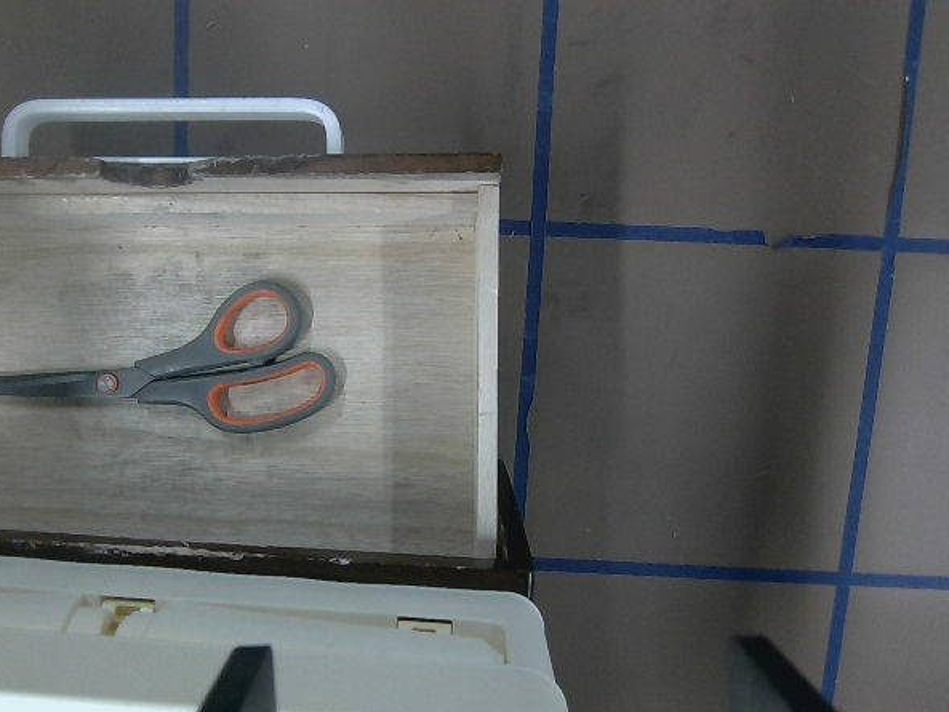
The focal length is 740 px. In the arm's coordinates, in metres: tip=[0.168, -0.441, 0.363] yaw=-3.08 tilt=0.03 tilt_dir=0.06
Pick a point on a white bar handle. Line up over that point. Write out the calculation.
White bar handle: at (26, 116)
Spot straight below the gripper: (480, 466)
Error right in the picture ≈ -0.258 m
Error up in the picture ≈ 0.191 m
Picture right, in the arm's axes = (cos(yaw), sin(yaw)) = (cos(-3.08), sin(-3.08)) = (-0.998, -0.062)
Picture up, in the arm's axes = (-sin(yaw), cos(yaw)) = (0.062, -0.998)
Move = error right × picture right + error up × picture up = -0.258 × (-0.998, -0.062) + 0.191 × (0.062, -0.998) = (0.269, -0.175) m
New position = tip + move = (0.168, -0.441) + (0.269, -0.175) = (0.437, -0.616) m
Length of the move = √(0.269² + (-0.175)²) = 0.321 m
Lined up to begin with (within 0.02 m)? 0.321 ≥ 0.02, so no
